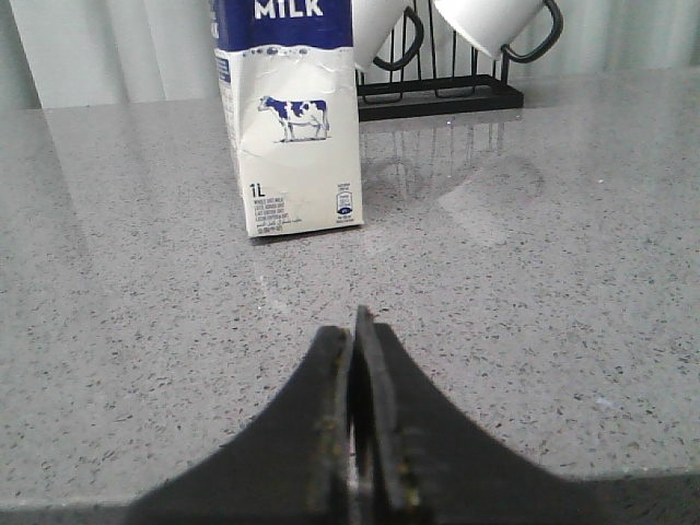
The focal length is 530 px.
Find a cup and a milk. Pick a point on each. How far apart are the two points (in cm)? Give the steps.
Cup: at (489, 24), depth ≈ 52.7 cm
Milk: at (286, 68), depth ≈ 29.4 cm
Gap in the image plane ≈ 20.6 cm
Depth gap = 52.7 - 29.4 = 23.3 cm
Distance = √(gap in the image plane² + depth gap²) = √(20.6² + 23.3²) = 31.1 cm
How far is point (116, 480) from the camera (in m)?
0.183
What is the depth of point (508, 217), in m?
0.348
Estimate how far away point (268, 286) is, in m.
0.290
